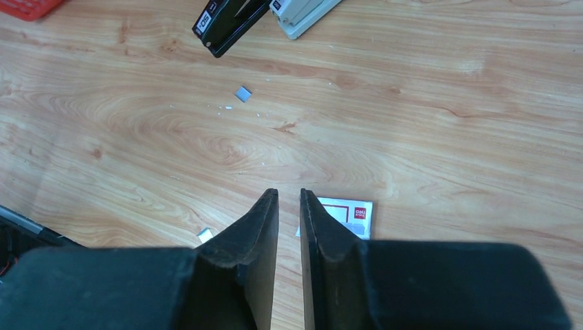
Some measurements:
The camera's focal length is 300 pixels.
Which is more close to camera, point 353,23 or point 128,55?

point 353,23

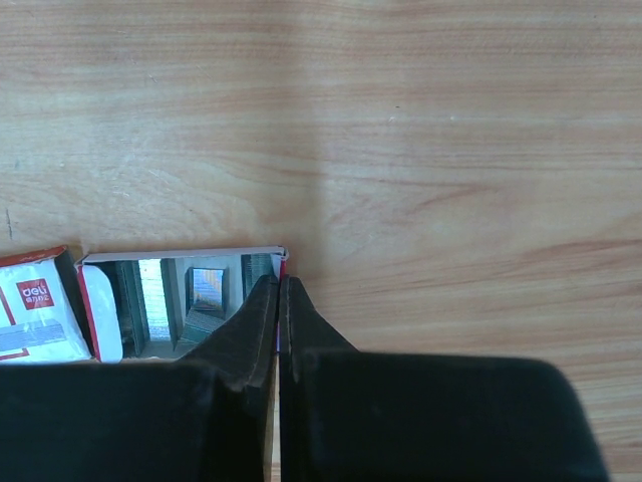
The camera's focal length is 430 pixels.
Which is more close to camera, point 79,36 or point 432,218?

point 79,36

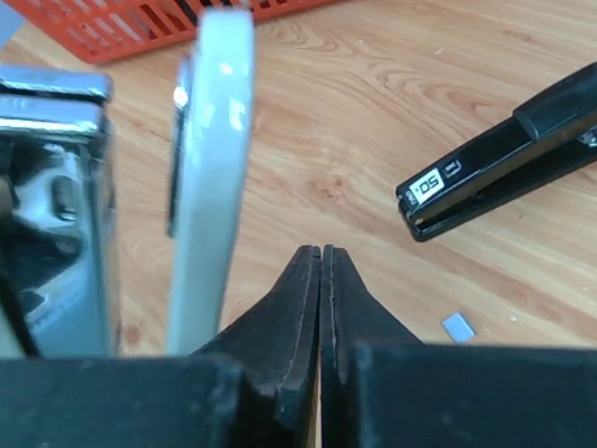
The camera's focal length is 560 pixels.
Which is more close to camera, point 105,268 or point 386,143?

point 105,268

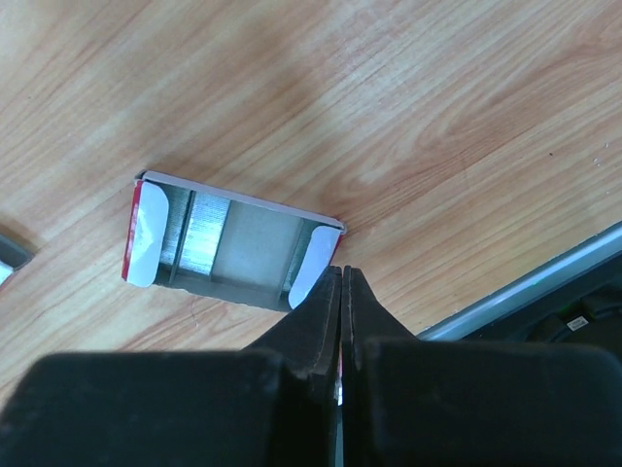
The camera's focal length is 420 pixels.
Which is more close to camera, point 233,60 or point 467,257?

point 233,60

